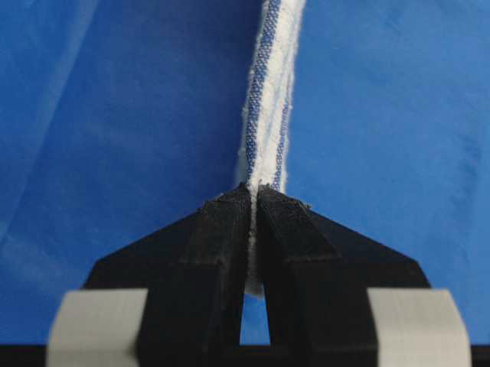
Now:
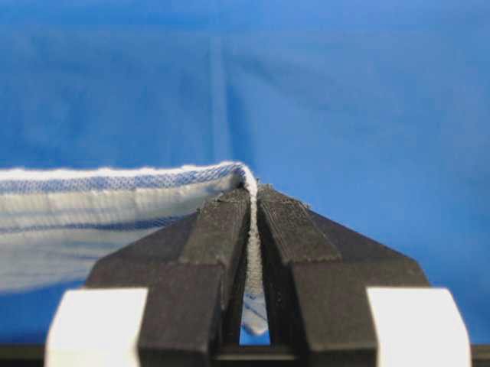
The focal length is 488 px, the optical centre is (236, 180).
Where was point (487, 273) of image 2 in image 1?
out of view
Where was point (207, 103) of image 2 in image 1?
out of view
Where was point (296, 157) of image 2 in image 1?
out of view
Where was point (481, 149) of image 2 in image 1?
out of view
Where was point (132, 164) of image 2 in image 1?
out of view
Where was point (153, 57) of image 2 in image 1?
out of view
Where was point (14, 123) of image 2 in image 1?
out of view
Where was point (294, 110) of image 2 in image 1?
out of view
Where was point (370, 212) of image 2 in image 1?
out of view
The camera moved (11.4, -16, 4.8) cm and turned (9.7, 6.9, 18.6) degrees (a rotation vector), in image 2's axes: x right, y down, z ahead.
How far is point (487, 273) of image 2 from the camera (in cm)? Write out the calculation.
In image 1: out of view, so can't triangulate
Depth by eye ≈ 33.0 cm
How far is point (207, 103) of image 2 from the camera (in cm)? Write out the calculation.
In image 1: out of view, so can't triangulate
Depth by eye ≈ 36.5 cm
